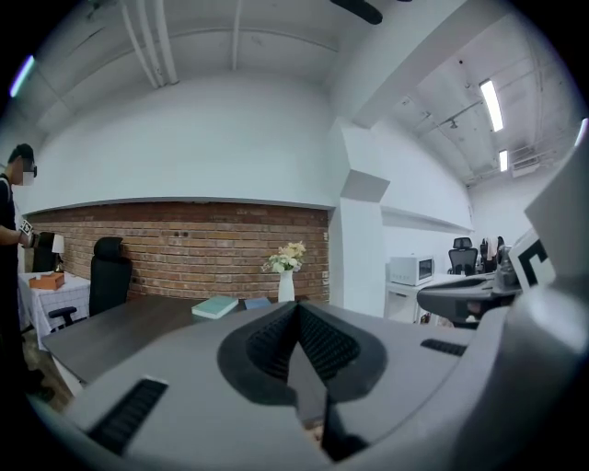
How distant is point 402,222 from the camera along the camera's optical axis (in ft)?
4.38

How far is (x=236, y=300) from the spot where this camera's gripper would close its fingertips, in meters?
0.82

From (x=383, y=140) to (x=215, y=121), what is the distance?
1683 mm

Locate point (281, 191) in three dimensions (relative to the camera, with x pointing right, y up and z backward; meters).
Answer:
(-0.090, 0.279, -0.856)

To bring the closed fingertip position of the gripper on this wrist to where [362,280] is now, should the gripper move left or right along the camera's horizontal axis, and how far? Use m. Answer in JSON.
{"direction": "right", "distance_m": 0.456}

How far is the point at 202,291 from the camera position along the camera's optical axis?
77.1 centimetres

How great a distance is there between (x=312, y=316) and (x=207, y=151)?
106.6 centimetres

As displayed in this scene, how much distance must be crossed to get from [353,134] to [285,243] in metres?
0.95

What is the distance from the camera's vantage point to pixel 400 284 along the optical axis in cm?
100.5

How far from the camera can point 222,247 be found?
84.0 cm

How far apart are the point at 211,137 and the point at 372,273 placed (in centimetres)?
149.0

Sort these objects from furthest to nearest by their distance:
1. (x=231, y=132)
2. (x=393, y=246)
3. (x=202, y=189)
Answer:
(x=393, y=246)
(x=231, y=132)
(x=202, y=189)

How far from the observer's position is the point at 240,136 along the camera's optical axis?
80.8 centimetres

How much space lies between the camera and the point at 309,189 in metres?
0.92

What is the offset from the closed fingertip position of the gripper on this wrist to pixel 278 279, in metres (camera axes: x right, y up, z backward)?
(-0.123, -0.246, -0.809)

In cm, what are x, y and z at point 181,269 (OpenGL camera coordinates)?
(-74.2, -22.6, -74.6)

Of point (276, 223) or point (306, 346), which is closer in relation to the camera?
point (306, 346)

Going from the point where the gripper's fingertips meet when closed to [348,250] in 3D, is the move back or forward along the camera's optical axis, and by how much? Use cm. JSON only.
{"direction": "forward", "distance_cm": 76.9}

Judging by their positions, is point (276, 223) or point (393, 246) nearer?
point (276, 223)

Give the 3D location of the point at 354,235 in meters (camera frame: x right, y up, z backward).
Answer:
(0.408, 0.003, -0.907)

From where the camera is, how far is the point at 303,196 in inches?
35.28

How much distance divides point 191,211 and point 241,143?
1.875ft

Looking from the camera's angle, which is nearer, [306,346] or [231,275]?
[306,346]

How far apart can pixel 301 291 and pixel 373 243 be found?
0.63m

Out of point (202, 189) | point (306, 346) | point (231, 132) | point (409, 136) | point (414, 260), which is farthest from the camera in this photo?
point (409, 136)

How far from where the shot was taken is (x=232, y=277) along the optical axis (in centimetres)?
83.7

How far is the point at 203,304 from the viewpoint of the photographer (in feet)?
2.03
